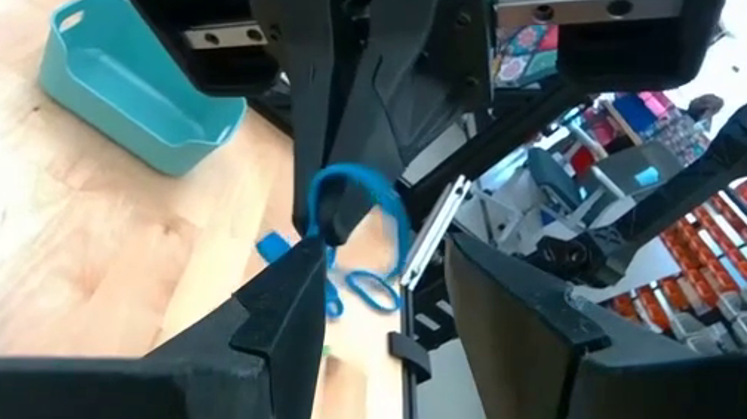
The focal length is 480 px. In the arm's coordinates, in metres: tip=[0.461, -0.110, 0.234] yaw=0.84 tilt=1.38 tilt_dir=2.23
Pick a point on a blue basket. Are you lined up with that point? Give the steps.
Blue basket: pixel (113, 77)
Where the gripper would land, going straight down: below the image
Error right in the image: about -0.093 m
Error up in the image: about 0.322 m
Image right, in the arm's axes = (cos(yaw), sin(yaw)) = (cos(0.84), sin(0.84)) = (0.667, 0.745)
Image up, in the arm's axes = (-sin(yaw), cos(yaw)) = (-0.745, 0.667)
Move = error right * image right + error up * image up = -0.093 * (0.667, 0.745) + 0.322 * (-0.745, 0.667) = (-0.302, 0.145) m
New position = tip + move = (0.461, -0.110) + (-0.302, 0.145) = (0.159, 0.035) m
Length of the move = sqrt((-0.302)^2 + 0.145^2) = 0.335 m
Lined up (within 0.02 m)? 0.335 >= 0.02, so no
